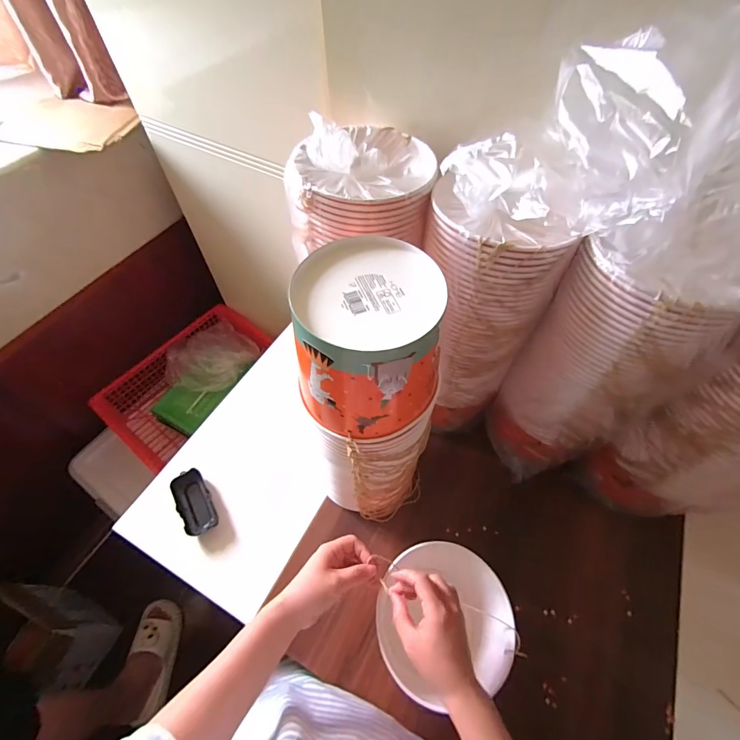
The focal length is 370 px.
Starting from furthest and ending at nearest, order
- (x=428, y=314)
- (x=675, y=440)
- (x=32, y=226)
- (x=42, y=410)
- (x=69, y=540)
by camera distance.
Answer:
(x=69, y=540) > (x=42, y=410) > (x=32, y=226) > (x=675, y=440) > (x=428, y=314)

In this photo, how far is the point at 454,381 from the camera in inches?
21.42

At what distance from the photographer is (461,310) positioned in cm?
42.8

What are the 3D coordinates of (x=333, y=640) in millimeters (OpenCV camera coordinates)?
(-53, 397, 542)

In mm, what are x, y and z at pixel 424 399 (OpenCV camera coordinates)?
(56, 31, 379)

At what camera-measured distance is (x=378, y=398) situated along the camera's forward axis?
0.320m

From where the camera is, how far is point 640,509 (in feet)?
2.033

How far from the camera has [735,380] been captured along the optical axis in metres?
0.370

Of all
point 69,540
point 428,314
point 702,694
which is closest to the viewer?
point 428,314

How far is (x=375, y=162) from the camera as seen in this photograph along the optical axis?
410 mm

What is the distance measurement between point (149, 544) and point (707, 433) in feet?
2.636

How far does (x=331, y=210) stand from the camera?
40.0 cm

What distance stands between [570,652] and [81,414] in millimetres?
1300

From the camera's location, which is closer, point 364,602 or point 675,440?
point 675,440

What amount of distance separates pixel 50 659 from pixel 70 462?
0.481 metres

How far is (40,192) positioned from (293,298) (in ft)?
2.730

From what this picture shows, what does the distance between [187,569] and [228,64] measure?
1.106m

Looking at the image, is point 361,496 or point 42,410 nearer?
point 361,496

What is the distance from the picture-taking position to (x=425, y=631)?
0.369 m

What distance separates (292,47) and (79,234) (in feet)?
2.376

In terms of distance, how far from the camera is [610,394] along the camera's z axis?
42.9cm

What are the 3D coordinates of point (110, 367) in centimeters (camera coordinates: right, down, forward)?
(-77.6, -0.9, 110.3)

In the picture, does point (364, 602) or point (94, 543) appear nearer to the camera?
point (364, 602)
